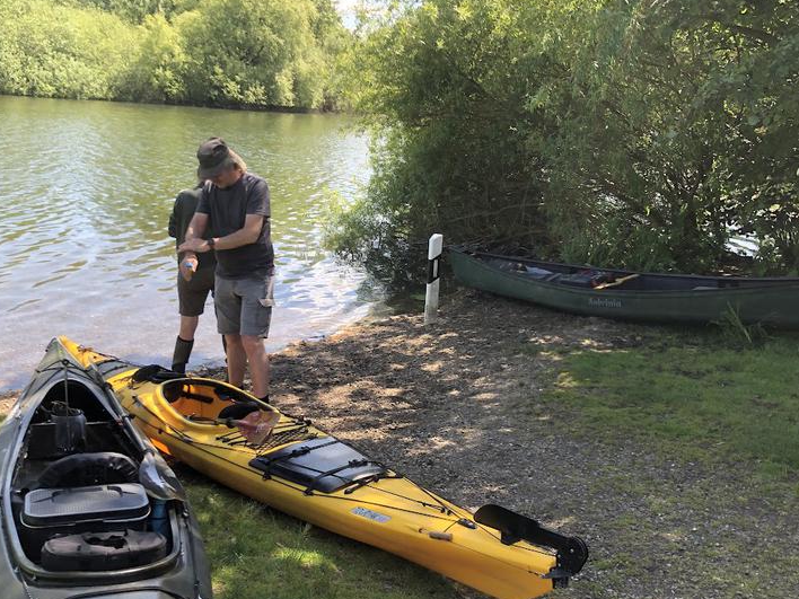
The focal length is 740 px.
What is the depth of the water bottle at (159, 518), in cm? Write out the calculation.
Opposite edges: (157, 499), (161, 534)
True size ≈ 18.6 cm
Size in the image = √((161 - 157)² + (534 - 499)²) = 35 px
Depth = focal length · true size / size in the image = 740 · 18.6 / 35 = 393.3 cm
